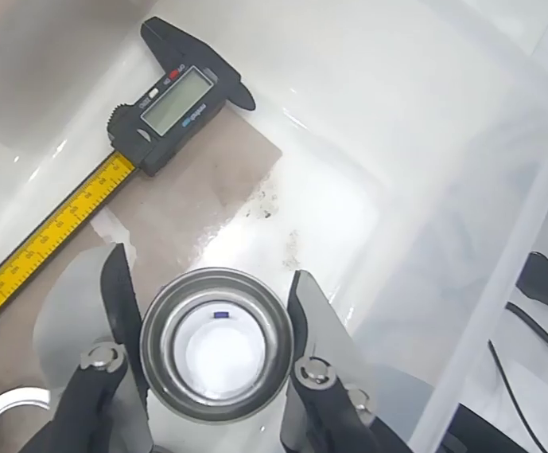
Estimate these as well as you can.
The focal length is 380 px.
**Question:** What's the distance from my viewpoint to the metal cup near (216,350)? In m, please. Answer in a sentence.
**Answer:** The camera sees the metal cup near (216,350) at a depth of 0.102 m.

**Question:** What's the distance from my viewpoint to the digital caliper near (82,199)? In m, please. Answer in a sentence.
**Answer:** The camera sees the digital caliper near (82,199) at a depth of 0.180 m.

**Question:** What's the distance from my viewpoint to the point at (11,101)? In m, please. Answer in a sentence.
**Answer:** The camera sees the point at (11,101) at a depth of 0.150 m.

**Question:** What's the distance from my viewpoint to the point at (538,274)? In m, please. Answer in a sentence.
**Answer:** The camera sees the point at (538,274) at a depth of 1.087 m.

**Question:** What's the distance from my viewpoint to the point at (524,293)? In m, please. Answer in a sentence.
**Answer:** The camera sees the point at (524,293) at a depth of 1.123 m.

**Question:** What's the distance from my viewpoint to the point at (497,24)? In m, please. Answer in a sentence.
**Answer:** The camera sees the point at (497,24) at a depth of 0.300 m.

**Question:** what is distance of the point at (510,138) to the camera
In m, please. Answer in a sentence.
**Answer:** The depth of the point at (510,138) is 0.170 m.

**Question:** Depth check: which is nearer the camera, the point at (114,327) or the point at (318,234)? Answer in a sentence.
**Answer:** Between the point at (114,327) and the point at (318,234), the lens is nearest to the point at (114,327).

